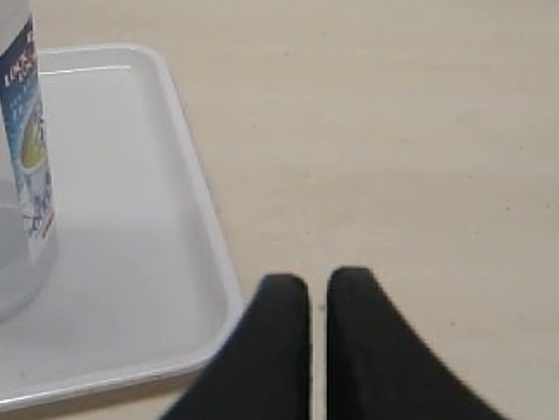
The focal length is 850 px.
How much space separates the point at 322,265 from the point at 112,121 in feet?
0.540

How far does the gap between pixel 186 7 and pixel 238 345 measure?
0.543 meters

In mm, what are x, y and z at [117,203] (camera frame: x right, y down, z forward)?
(-82, -3, 429)

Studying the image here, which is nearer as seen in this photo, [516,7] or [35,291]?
[35,291]

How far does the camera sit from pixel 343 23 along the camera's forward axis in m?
0.599

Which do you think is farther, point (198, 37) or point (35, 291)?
point (198, 37)

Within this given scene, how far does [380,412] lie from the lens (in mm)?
80

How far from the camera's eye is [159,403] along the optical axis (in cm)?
34.0

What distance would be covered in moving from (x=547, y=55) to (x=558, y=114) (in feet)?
0.251

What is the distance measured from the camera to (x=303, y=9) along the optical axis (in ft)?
2.014

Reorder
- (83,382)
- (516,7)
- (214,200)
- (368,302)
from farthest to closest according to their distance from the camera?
(516,7)
(214,200)
(83,382)
(368,302)

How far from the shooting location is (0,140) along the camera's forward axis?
31.1cm

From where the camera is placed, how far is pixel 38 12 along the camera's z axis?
591 mm

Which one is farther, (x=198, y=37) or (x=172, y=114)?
(x=198, y=37)

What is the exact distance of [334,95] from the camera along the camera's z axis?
20.48 inches

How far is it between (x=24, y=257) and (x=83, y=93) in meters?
0.176

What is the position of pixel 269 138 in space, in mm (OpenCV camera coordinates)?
(-6, -41, 481)

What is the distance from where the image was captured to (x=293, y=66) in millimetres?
547

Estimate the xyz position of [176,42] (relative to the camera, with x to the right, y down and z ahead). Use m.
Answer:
(-0.070, -0.113, 0.565)

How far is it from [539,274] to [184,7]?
332 millimetres

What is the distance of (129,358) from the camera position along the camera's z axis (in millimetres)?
354

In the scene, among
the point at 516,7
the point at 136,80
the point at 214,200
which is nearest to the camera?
the point at 214,200

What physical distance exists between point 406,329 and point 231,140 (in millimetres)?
385
